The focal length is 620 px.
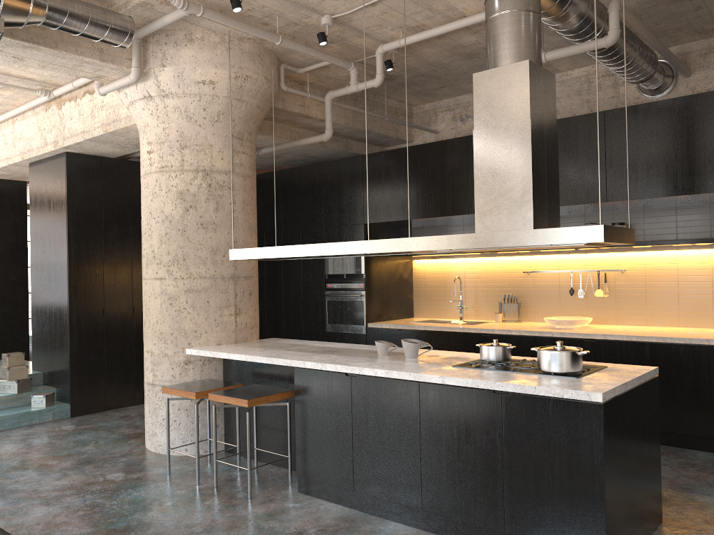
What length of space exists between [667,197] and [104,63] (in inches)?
193

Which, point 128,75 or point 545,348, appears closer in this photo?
point 545,348

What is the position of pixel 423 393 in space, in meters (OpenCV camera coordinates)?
(0.40, 0.76, 3.71)

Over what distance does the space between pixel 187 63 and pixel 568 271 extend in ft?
14.8

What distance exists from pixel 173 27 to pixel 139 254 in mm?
3321

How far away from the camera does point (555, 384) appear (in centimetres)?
328

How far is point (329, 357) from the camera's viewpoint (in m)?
4.53

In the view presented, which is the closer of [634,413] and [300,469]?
[634,413]

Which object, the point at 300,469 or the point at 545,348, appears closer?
the point at 545,348

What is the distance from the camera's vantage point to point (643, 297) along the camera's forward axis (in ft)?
21.2

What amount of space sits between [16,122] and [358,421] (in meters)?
6.13

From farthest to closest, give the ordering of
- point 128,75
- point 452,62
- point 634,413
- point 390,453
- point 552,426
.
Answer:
1. point 452,62
2. point 128,75
3. point 390,453
4. point 634,413
5. point 552,426

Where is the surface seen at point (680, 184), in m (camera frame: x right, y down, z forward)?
(2.77, -0.71, 5.30)

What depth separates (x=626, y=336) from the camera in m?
5.62

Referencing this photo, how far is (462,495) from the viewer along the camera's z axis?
354 cm

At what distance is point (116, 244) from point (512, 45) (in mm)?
5470

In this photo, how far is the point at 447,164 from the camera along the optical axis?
6.80 meters

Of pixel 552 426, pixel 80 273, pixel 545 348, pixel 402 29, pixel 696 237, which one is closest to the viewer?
pixel 552 426

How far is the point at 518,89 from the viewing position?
362 centimetres

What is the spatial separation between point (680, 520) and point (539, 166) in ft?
7.71

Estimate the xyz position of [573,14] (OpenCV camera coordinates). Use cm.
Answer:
(152, -178, 435)

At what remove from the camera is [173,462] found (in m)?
5.23

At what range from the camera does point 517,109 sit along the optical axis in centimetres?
363
